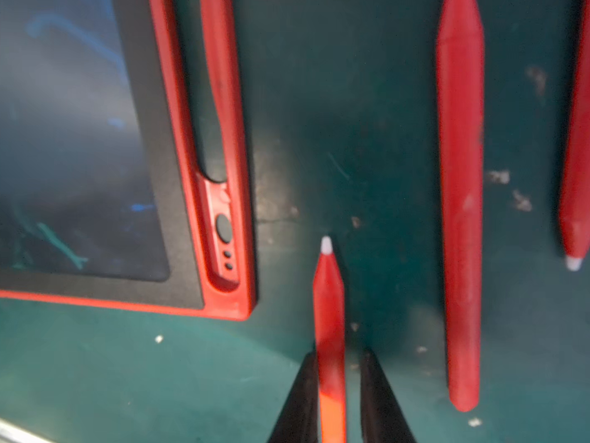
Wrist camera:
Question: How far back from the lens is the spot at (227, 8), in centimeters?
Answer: 6.3 cm

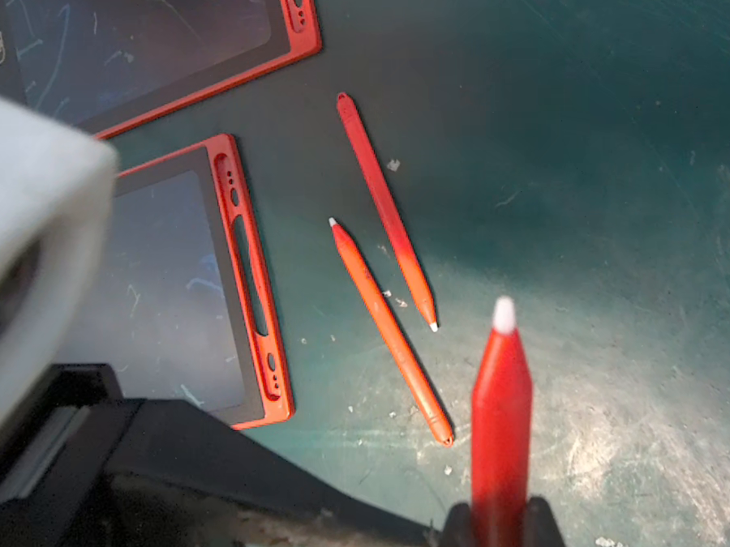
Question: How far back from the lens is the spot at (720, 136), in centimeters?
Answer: 19.7 cm

